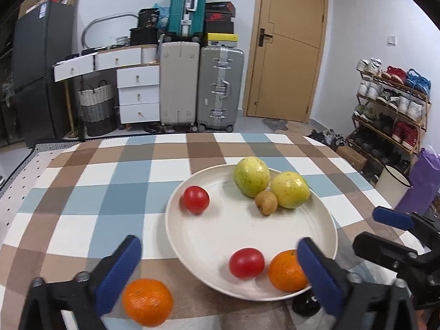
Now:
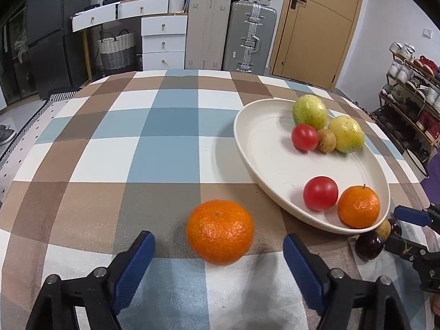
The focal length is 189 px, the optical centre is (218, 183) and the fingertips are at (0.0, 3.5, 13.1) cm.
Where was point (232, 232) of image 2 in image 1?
[149, 305]
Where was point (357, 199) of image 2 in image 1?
[282, 267]
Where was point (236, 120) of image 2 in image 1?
[170, 199]
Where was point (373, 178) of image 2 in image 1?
[322, 228]
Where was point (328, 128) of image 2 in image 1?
[270, 189]
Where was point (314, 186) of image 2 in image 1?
[238, 259]
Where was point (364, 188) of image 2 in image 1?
[294, 252]
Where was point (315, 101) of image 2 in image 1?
[253, 164]
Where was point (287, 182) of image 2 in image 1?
[218, 253]
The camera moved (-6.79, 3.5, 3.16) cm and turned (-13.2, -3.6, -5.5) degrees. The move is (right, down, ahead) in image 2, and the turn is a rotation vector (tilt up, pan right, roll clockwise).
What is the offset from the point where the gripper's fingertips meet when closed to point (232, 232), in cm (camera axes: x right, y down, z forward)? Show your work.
Same point in image 1: (149, 305)
Lens distortion: too large to triangulate
Depth ≈ 12.0 cm
Right of the camera = (x - centre x) * depth / focal length = (232 - 218) * 12.0 / 189 = 0.9 cm
Down from the camera = (y - centre y) * depth / focal length = (232 - 183) * 12.0 / 189 = 3.1 cm
From the fingertips = (right, down, depth) - fingertips = (0.9, 3.1, 12.0) - (0.0, 3.5, 13.1) = (0.9, -0.4, -1.1) cm
Between the fingers? yes
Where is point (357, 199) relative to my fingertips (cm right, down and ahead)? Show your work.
Same point in image 1: (282, 267)
Lens distortion: too large to triangulate
Depth ≈ 14.9 cm
Right of the camera ≈ 13.8 cm
Down from the camera ≈ 1.7 cm
From the fingertips = (right, down, depth) - fingertips = (13.8, 1.7, 14.9) - (0.0, 3.5, 13.1) = (13.8, -1.8, 1.8) cm
Between the fingers? no
